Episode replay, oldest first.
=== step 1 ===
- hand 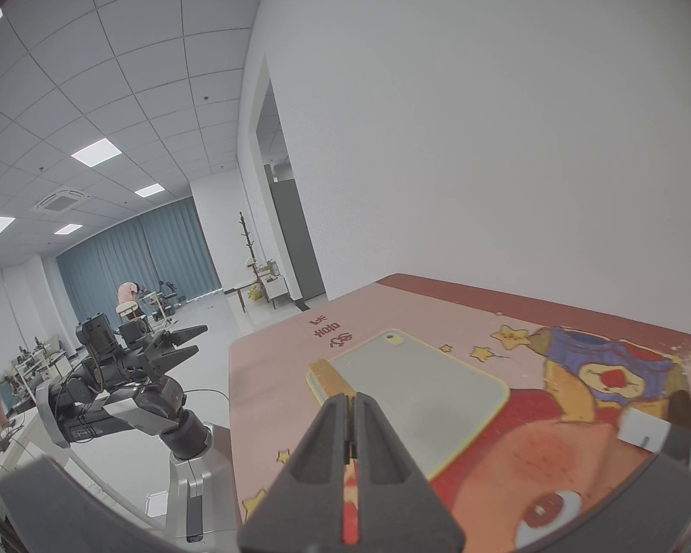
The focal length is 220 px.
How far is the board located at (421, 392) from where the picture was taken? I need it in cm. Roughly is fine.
26
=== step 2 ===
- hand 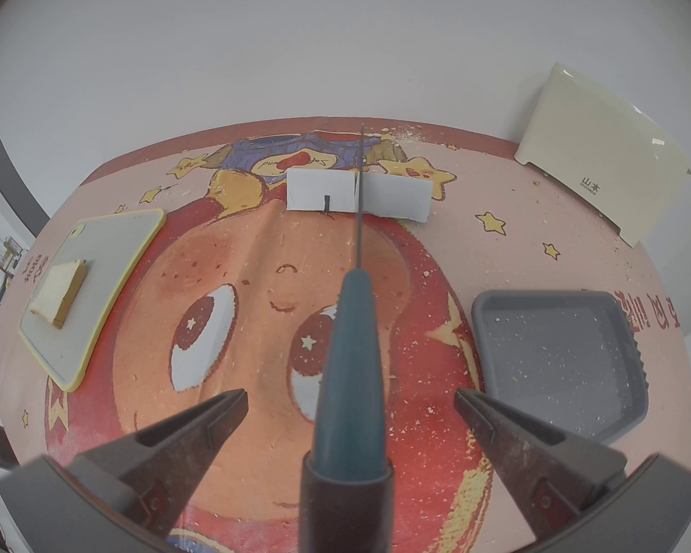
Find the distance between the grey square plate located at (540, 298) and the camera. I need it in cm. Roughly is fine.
12
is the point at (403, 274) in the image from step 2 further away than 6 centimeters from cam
yes
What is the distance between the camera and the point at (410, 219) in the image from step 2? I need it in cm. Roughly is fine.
17
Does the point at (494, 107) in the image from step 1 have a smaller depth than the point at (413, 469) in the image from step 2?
no
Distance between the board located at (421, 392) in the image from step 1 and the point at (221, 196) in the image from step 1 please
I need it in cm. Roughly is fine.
558
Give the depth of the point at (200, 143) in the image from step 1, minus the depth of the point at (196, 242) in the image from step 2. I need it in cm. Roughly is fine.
280
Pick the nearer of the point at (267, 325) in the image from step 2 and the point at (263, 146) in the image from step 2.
point at (267, 325) in the image from step 2
